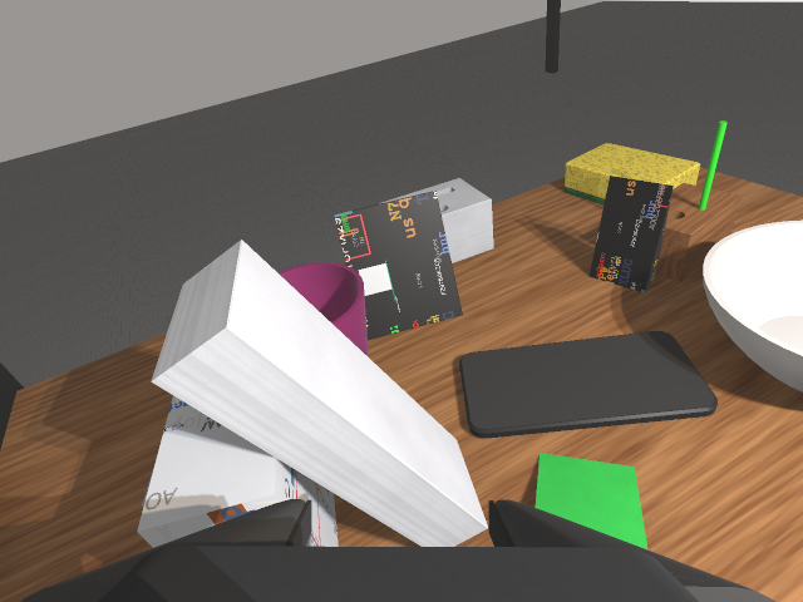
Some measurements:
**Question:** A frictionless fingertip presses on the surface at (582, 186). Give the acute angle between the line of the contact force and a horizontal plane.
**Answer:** about 1°

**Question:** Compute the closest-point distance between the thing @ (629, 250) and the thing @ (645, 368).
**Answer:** about 2.1 inches

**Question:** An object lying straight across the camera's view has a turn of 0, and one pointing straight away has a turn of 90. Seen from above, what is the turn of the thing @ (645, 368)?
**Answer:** about 0°

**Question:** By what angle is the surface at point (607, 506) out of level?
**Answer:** about 14°

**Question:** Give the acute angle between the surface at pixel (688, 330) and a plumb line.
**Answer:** about 90°

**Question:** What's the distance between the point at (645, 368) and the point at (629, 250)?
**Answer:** about 4.4 inches

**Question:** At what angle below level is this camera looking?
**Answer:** about 36°

